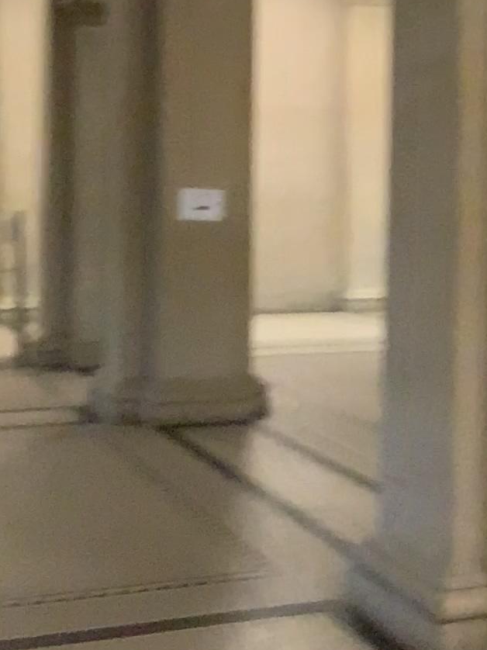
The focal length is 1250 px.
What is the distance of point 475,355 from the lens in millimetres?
4152

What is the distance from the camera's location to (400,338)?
4.34m

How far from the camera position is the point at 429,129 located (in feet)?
13.6

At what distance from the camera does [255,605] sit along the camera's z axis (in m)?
4.63

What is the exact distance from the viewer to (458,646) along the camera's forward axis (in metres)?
4.13

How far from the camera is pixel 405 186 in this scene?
424 cm

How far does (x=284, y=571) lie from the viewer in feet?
16.4

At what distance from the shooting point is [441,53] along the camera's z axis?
4.09 m
